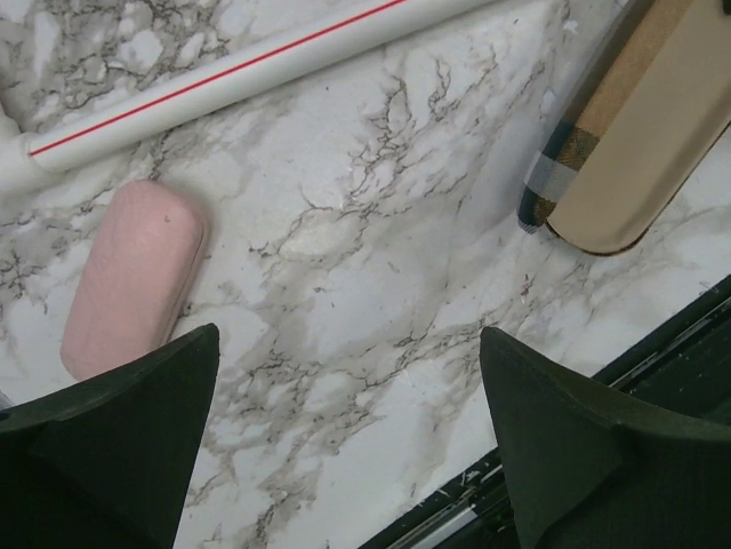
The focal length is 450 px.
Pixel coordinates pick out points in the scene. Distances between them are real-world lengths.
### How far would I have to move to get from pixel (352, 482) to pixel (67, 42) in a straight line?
~14.4 inches.

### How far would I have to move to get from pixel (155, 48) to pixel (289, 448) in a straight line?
~11.6 inches.

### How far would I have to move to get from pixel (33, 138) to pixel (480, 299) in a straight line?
~12.1 inches.

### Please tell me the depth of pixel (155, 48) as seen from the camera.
~11.3 inches.

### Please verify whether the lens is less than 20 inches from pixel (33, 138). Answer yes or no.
Yes.

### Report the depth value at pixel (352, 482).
~13.3 inches.

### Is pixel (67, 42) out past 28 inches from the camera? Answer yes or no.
No.

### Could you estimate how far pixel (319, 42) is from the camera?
~9.7 inches.

